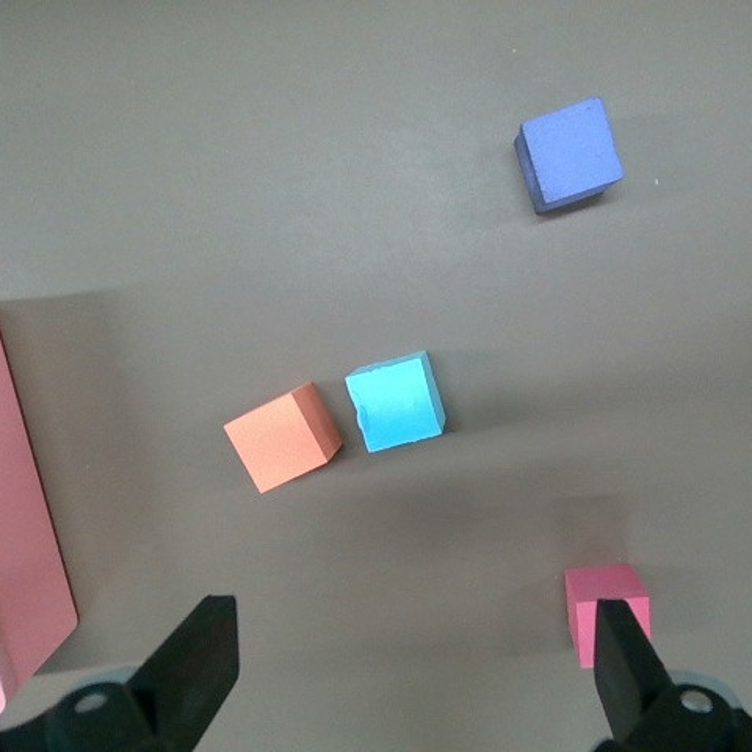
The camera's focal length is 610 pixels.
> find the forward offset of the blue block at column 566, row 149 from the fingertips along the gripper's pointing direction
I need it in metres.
0.278 metres
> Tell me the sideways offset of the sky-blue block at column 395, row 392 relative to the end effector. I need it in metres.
left by 0.036 metres
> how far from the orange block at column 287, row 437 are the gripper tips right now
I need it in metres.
0.317 metres
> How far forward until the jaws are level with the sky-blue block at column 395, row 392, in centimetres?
29.0 centimetres
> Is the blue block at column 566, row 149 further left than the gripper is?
no
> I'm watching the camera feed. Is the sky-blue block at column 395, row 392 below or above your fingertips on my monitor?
above
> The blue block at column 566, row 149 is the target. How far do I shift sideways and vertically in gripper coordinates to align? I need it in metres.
right by 0.086 metres, then up by 0.202 metres
